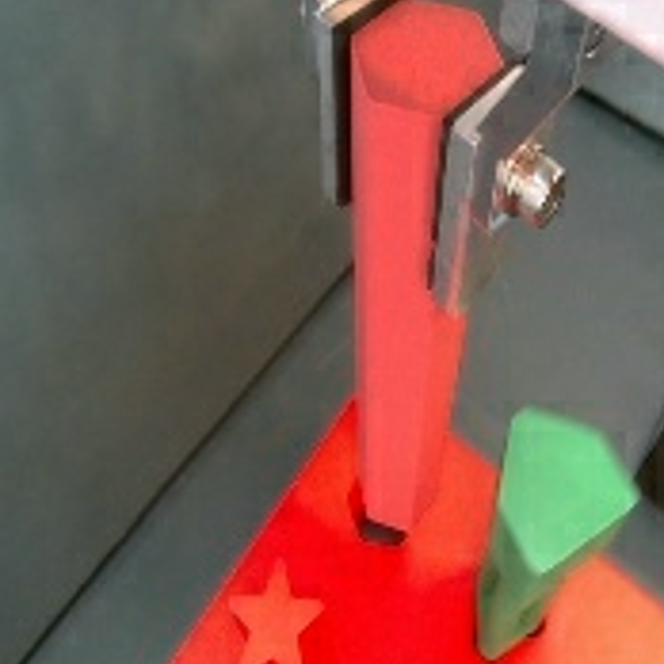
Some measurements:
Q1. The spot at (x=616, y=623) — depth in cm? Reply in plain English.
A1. Its depth is about 25.7 cm.

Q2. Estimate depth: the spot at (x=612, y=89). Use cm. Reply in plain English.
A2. 47.5 cm, roughly.

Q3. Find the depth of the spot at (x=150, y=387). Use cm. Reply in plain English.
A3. 34.5 cm.

